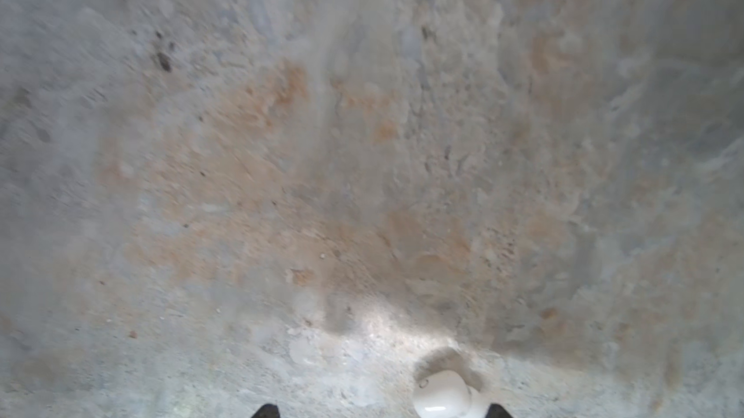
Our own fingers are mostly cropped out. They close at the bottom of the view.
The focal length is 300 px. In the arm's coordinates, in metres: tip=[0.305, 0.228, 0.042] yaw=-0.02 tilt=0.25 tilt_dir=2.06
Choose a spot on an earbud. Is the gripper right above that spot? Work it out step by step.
Earbud: at (442, 400)
Going straight down, the gripper lands at: (388, 361)
Offset right in the image ≈ 0.022 m
Offset up in the image ≈ -0.014 m
Image right, in the arm's axes = (cos(yaw), sin(yaw)) = (cos(-0.02), sin(-0.02)) = (1.000, -0.020)
Image up, in the arm's axes = (-sin(yaw), cos(yaw)) = (0.020, 1.000)
Move = offset right × image right + offset up × image up = 0.022 × (1.000, -0.020) + (-0.014) × (0.020, 1.000) = (0.022, -0.014) m
New position = tip + move = (0.305, 0.228) + (0.022, -0.014) = (0.327, 0.214) m
Distance to move = √(0.022² + (-0.014)²) = 0.026 m
Lined up (within 0.02 m)? 0.026 ≥ 0.02, so no
